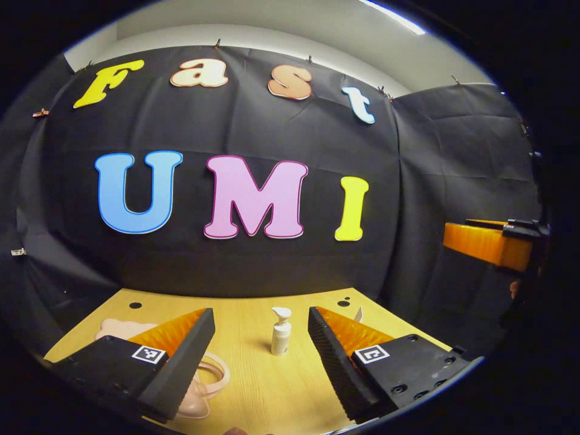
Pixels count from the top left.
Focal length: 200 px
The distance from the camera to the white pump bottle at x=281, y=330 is 16.0 inches.
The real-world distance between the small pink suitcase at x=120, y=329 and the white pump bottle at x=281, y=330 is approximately 21.1 inches.
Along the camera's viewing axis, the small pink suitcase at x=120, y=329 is 13.3 inches out.
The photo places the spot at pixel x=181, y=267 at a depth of 24.9 inches.
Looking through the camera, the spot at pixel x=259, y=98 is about 25.3 inches away.
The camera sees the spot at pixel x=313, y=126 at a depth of 29.2 inches.
